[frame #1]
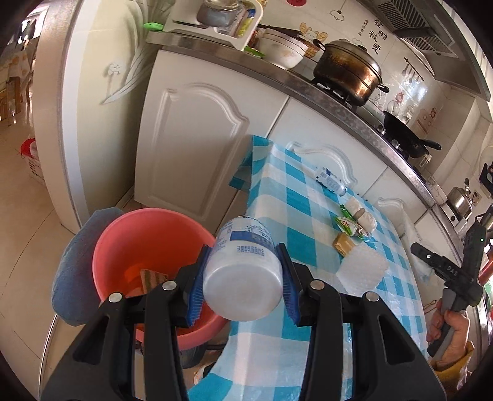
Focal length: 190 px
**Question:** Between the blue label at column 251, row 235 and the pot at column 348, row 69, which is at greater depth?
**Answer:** The pot

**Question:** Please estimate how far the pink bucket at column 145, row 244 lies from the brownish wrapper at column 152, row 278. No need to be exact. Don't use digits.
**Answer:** Eleven centimetres

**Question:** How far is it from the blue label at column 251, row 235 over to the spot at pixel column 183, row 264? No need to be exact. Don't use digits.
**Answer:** Thirty-four centimetres

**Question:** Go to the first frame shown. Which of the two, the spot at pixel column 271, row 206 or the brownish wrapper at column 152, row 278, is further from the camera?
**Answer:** The brownish wrapper at column 152, row 278

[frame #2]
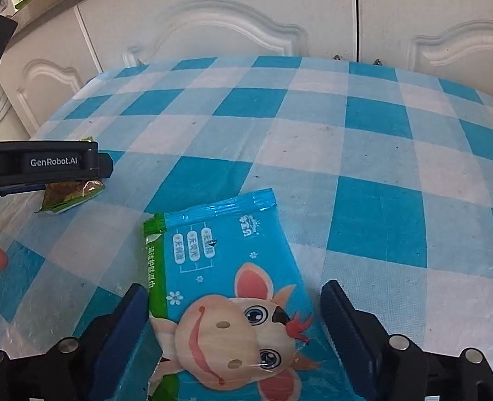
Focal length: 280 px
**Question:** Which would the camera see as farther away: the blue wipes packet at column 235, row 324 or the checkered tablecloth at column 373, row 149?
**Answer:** The checkered tablecloth

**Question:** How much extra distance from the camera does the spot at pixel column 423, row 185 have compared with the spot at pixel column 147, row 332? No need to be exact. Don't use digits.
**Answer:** Four centimetres

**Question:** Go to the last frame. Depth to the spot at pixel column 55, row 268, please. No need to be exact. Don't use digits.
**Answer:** Fifteen centimetres

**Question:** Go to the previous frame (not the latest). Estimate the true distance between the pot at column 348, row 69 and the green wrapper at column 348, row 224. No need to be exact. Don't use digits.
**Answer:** Fifty-five centimetres

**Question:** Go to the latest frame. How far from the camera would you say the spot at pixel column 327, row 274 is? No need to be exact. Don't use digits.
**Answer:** Thirteen centimetres

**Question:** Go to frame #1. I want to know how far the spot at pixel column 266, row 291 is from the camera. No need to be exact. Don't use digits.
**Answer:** Eight centimetres

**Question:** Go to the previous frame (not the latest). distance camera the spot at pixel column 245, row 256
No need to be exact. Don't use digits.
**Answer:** Eight centimetres

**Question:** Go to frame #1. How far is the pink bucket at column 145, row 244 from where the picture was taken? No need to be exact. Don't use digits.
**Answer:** Thirty-three centimetres

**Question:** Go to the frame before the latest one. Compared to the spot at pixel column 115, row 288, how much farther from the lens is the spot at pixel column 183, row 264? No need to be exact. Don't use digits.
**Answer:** Twelve centimetres

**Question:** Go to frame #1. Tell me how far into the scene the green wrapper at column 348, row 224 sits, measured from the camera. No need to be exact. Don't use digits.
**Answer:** Thirty-three centimetres

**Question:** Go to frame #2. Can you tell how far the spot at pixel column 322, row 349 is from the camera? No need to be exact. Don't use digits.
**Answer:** Nine centimetres

